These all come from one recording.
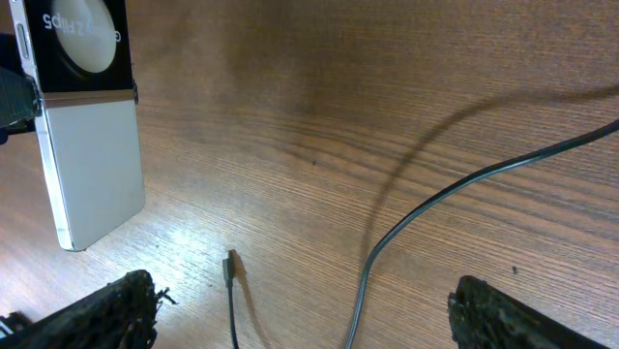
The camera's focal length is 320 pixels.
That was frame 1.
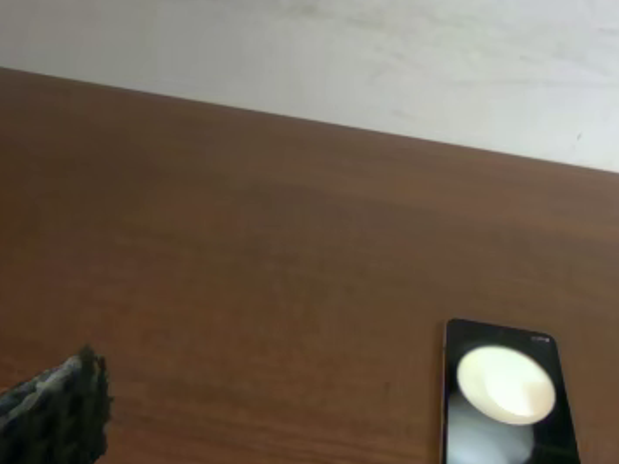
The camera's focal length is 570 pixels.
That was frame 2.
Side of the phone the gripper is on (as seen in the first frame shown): right
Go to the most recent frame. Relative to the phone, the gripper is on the left.
